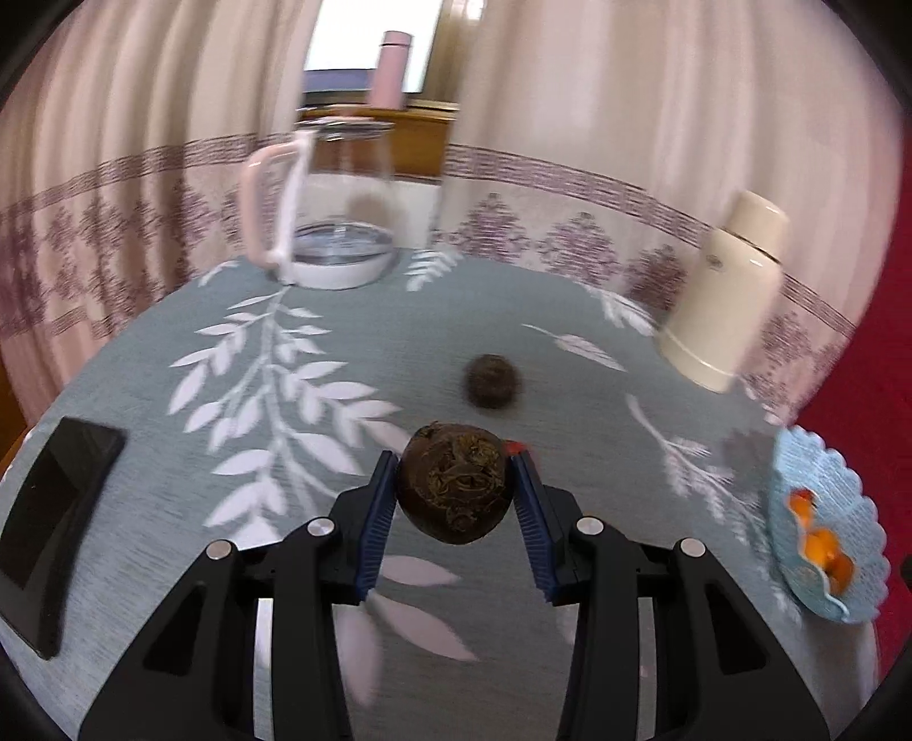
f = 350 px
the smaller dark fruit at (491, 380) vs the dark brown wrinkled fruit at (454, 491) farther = smaller dark fruit
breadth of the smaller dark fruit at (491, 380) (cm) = 4
